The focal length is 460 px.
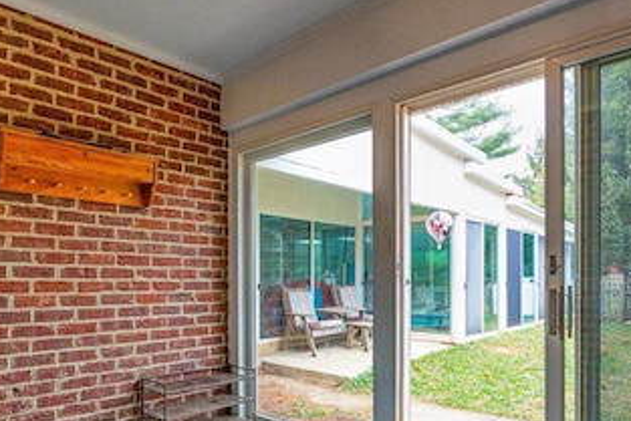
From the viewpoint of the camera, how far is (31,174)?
8.47 ft

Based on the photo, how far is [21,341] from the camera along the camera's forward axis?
2506 mm

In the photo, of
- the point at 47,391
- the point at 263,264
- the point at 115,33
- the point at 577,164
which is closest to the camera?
the point at 577,164

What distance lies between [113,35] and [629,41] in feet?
9.08

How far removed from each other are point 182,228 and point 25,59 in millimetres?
1315

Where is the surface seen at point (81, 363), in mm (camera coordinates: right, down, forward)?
(-1414, 944, 2713)

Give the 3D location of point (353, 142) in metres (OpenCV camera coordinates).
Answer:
(0.27, -0.44, 3.29)

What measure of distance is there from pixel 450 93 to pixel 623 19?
796mm

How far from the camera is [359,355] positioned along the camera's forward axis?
196 inches

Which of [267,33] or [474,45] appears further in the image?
[267,33]

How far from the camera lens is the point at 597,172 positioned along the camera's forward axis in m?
1.97

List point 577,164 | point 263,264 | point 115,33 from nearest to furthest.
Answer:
point 577,164, point 115,33, point 263,264

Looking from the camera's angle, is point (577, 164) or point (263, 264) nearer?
point (577, 164)

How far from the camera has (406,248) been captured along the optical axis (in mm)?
2654

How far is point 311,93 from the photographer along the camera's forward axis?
3005 millimetres

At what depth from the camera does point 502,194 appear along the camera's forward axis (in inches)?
335

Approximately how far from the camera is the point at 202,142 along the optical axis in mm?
3551

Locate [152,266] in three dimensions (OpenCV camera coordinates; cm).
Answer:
(-111, 41, 315)

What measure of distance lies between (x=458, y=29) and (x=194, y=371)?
2719 mm

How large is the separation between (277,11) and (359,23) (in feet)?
1.58

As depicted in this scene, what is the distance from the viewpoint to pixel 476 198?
771cm

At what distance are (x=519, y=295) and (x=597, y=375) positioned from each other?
751 cm

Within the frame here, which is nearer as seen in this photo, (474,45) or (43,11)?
(474,45)
